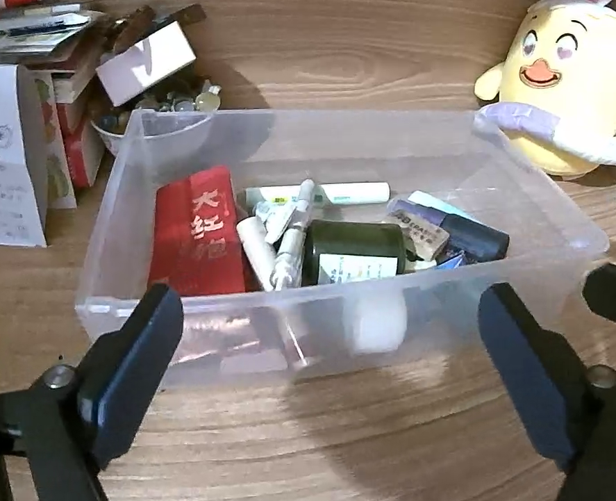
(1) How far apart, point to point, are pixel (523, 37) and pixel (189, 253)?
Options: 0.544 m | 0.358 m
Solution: 0.358 m
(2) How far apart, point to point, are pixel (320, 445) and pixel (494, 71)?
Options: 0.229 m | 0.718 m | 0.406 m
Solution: 0.406 m
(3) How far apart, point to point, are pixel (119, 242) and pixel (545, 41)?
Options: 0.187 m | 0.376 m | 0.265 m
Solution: 0.376 m
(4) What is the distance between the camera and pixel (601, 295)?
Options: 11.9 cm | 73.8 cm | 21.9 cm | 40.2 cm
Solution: 11.9 cm
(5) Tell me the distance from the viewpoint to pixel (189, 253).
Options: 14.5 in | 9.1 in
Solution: 9.1 in
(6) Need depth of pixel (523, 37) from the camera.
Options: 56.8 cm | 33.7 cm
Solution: 33.7 cm
